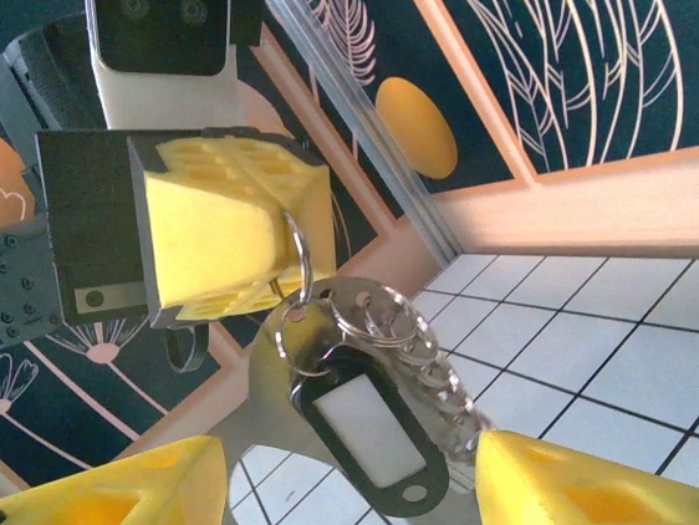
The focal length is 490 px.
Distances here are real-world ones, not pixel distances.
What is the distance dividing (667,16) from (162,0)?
426 millimetres

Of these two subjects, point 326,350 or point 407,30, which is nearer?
point 326,350

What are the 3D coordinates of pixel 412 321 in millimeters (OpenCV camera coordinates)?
(15, 14, 118)

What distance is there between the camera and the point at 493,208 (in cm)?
76.0

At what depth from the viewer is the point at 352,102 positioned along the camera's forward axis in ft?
2.724

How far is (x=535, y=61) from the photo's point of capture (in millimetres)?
536

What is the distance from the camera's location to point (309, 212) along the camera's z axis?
0.398 feet

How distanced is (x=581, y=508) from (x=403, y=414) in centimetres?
5.6

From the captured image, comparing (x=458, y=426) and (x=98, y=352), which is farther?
(x=98, y=352)

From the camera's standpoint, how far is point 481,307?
2.222ft

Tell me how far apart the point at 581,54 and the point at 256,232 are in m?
0.493

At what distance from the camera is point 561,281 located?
24.29 inches

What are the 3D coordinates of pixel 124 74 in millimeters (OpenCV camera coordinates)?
(-76, -64, 166)

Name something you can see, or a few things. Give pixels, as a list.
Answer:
- keyring [372, 429]
- thin split ring [302, 253]

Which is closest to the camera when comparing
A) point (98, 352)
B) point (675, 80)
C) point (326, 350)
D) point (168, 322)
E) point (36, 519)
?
point (36, 519)

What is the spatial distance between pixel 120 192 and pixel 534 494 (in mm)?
152

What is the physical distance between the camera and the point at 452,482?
131 millimetres

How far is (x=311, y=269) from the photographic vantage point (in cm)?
11.3
